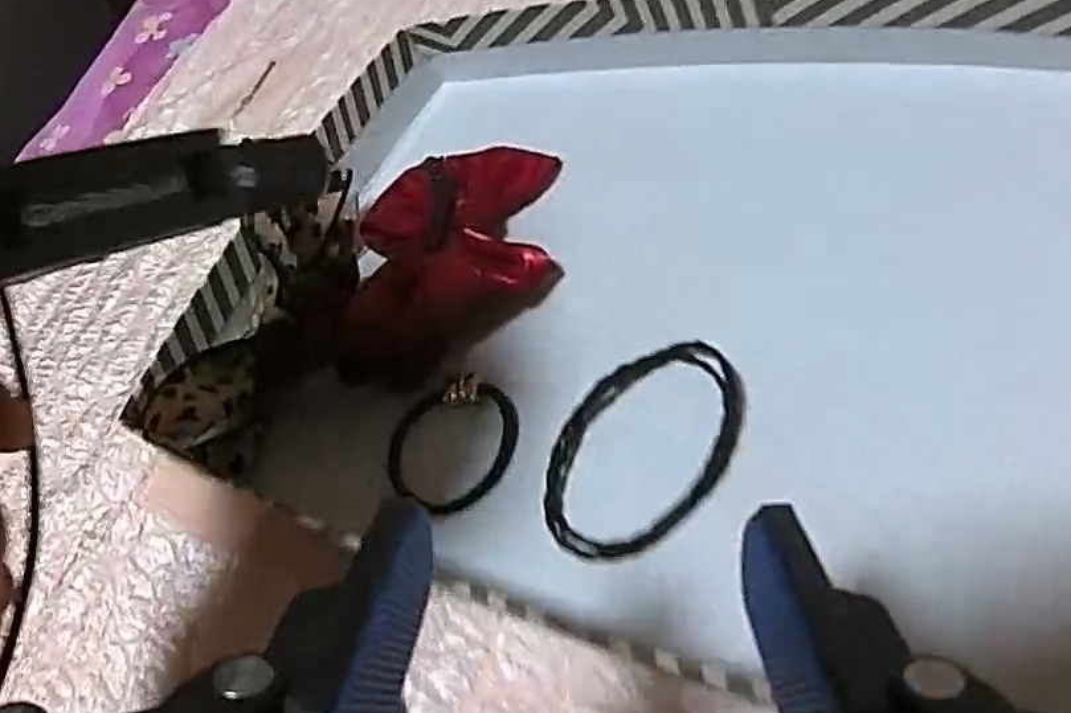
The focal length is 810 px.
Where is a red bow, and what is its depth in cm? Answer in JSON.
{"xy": [449, 277], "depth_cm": 25.4}
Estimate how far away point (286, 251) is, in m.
0.295
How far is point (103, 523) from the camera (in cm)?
29.0
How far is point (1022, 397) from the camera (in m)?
0.181
